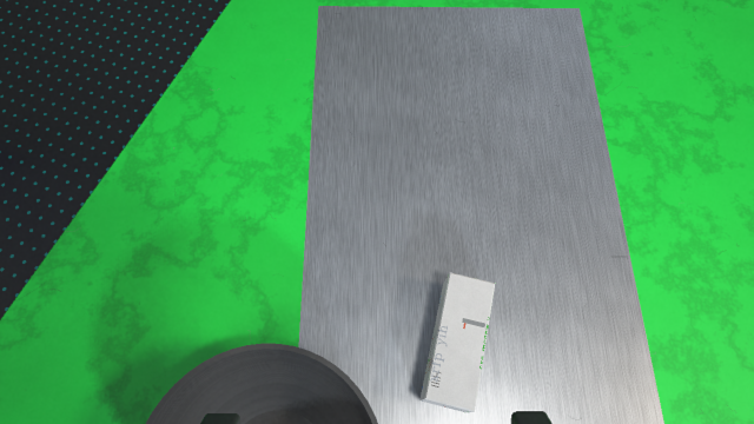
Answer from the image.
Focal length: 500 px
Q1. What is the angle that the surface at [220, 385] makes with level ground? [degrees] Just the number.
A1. 59

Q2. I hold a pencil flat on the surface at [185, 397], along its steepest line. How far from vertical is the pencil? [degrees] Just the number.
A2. 15

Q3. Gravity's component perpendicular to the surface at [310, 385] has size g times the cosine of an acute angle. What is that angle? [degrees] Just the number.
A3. 50

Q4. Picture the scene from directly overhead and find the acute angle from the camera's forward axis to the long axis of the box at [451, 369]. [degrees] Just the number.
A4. 12

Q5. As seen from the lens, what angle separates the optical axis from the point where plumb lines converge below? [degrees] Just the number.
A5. 23

